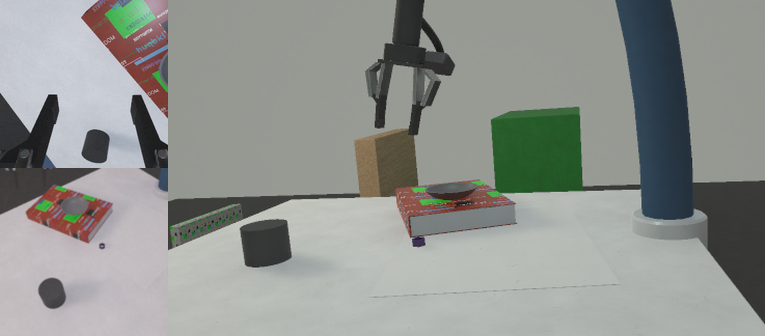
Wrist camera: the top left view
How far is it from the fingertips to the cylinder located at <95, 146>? 10.0 in
